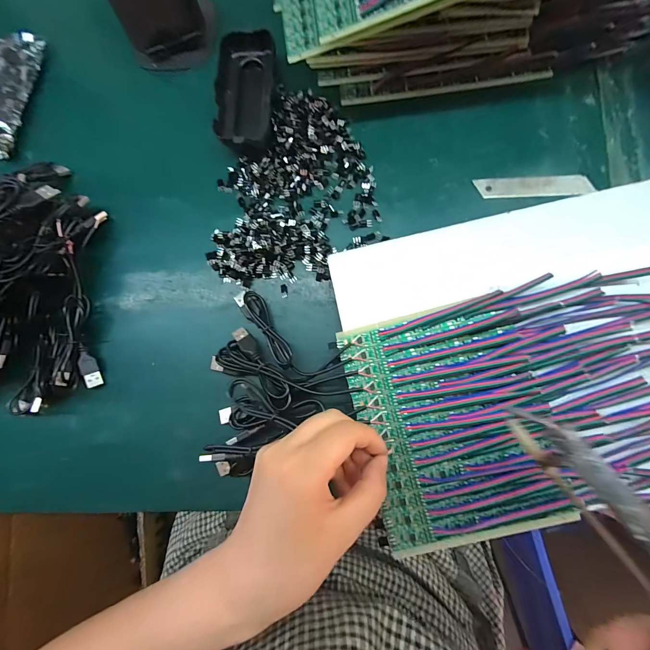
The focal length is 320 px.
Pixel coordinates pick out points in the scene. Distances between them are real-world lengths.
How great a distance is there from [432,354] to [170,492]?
25.0 centimetres

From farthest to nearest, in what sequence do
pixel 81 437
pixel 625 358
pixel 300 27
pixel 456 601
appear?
pixel 456 601, pixel 81 437, pixel 300 27, pixel 625 358

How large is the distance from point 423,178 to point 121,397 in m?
0.342

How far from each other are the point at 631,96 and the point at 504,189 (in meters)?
0.138

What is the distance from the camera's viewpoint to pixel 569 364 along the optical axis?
0.226 metres

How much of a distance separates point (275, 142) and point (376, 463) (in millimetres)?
291

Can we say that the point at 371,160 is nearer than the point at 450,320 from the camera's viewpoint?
No

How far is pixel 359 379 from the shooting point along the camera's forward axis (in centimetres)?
24.7

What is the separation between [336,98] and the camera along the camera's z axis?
311mm

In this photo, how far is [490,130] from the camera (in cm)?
30.1

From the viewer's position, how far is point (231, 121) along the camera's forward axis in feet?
1.022

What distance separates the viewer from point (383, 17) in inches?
9.06

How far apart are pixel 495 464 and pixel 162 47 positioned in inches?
18.92

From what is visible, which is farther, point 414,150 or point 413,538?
point 414,150

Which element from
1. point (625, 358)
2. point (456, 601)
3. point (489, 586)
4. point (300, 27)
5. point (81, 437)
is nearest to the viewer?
point (625, 358)

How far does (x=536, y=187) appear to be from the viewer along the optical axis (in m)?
0.287

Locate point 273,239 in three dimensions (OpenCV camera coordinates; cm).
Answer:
(-4.6, -7.7, 29.1)

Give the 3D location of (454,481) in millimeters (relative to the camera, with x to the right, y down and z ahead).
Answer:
(93, 113, 233)

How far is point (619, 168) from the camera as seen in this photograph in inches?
11.14

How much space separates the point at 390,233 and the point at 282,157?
0.413ft

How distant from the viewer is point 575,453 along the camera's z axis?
0.511ft

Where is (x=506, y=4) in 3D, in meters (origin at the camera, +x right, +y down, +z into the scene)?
(0.132, -0.233, 0.235)

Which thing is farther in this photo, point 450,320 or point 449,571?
point 449,571
